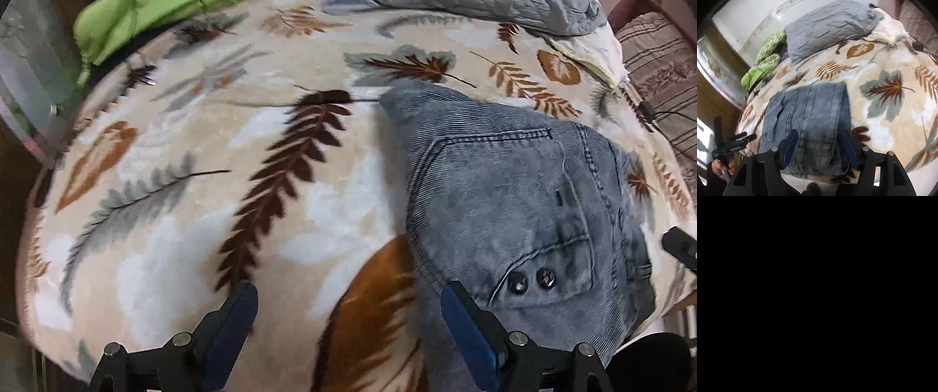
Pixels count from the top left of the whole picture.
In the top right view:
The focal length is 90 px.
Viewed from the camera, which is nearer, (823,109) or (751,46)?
(823,109)

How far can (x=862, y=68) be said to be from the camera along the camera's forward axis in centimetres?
23.9

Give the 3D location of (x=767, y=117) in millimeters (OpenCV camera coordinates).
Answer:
(-162, 34, 254)

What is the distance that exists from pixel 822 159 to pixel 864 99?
0.484 feet

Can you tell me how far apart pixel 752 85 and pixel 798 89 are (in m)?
0.69

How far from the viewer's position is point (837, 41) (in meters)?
0.42

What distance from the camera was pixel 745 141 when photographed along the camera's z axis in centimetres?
17.4

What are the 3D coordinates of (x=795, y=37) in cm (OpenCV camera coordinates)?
(-15.7, -45.7, 47.2)

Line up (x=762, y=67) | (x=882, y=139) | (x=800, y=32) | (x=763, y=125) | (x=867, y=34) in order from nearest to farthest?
1. (x=882, y=139)
2. (x=763, y=125)
3. (x=867, y=34)
4. (x=800, y=32)
5. (x=762, y=67)

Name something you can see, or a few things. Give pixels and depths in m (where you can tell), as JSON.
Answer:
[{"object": "glass-panelled wooden door", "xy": [713, 84]}, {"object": "pants", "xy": [808, 114], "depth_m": 0.178}]

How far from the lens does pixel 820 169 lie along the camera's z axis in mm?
128

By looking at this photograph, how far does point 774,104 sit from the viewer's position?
0.26 metres

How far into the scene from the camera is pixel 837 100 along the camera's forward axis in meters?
0.18

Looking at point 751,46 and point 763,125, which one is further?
point 751,46

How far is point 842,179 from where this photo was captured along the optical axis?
134mm

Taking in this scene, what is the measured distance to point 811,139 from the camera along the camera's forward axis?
0.15 metres

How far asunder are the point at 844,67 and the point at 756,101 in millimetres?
576

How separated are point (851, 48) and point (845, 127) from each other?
0.37 metres
